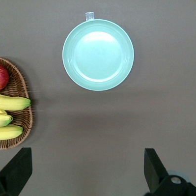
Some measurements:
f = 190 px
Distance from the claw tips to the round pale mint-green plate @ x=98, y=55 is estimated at forty centimetres.
